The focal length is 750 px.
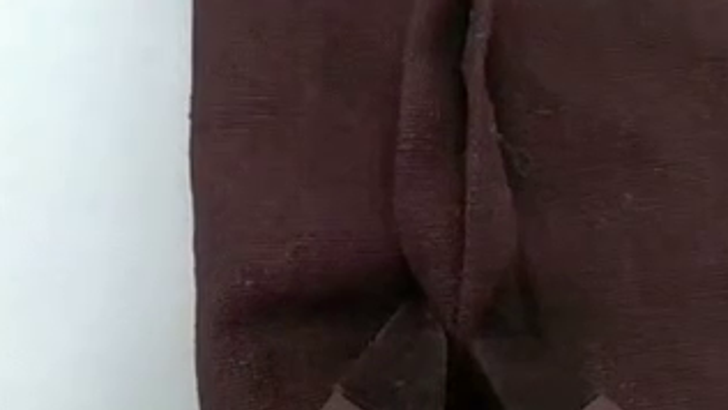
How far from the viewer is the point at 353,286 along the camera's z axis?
12.3cm

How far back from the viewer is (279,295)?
0.12 meters

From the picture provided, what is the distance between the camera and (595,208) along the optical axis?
0.432 feet

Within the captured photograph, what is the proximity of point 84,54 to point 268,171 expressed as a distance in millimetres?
59

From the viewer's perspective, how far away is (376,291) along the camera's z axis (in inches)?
4.83

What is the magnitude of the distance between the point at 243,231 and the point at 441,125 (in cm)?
3.9

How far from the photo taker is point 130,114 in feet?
0.51

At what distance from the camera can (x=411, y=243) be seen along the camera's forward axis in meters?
0.12

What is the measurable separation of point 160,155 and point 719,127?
108mm

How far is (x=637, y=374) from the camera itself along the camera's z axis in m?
0.12

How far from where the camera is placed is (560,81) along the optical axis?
0.454 ft

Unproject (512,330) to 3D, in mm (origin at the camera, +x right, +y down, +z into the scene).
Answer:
(24, 20, 121)

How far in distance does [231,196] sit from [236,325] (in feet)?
0.07

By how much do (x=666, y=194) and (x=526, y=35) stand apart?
0.04m

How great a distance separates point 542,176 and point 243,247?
54 millimetres

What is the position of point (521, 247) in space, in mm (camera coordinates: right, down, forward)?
(27, 7, 128)

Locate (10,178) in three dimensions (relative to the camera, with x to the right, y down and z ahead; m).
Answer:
(-0.073, -0.005, 0.154)

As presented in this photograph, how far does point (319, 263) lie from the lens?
0.12 m
